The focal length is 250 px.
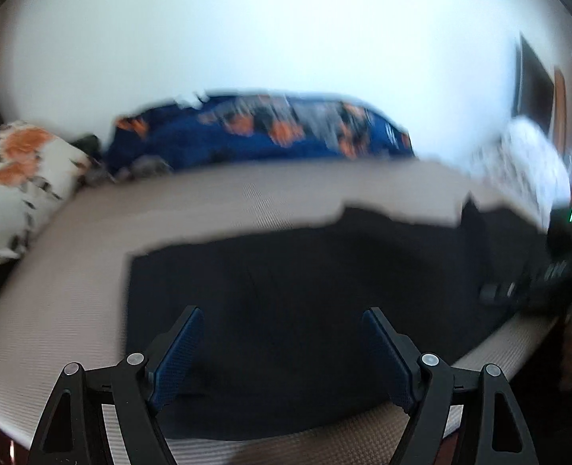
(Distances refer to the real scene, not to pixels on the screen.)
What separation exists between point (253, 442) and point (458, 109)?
4.077 feet

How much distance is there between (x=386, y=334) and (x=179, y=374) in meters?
0.084

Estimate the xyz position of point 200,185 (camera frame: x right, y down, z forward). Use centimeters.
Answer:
(-15.8, -8.7, 43.1)

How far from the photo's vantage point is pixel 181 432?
109mm

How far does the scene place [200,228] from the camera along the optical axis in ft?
1.031

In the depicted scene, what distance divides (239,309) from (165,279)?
0.076 meters

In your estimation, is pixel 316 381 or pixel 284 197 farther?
pixel 284 197

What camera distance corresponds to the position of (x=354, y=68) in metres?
0.627

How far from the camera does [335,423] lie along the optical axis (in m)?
0.127

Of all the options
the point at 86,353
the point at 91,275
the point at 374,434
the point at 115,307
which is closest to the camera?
the point at 374,434

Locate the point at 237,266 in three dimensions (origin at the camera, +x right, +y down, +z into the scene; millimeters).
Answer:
(-45, 31, 222)

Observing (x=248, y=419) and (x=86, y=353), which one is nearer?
(x=248, y=419)

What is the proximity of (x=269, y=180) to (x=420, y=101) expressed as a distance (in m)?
0.731

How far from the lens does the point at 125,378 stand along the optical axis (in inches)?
2.08

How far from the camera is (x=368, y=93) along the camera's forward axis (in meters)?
0.682

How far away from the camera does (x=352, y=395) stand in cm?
14.2

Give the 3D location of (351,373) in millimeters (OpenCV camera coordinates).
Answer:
(48, 102, 153)

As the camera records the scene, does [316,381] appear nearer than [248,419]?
No

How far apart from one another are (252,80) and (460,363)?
733 millimetres

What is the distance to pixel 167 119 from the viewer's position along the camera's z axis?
0.500 meters

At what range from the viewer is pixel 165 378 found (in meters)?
0.062

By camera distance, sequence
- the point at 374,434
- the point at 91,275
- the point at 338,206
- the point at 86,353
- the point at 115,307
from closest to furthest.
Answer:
1. the point at 374,434
2. the point at 86,353
3. the point at 115,307
4. the point at 91,275
5. the point at 338,206

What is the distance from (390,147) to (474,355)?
0.622 m
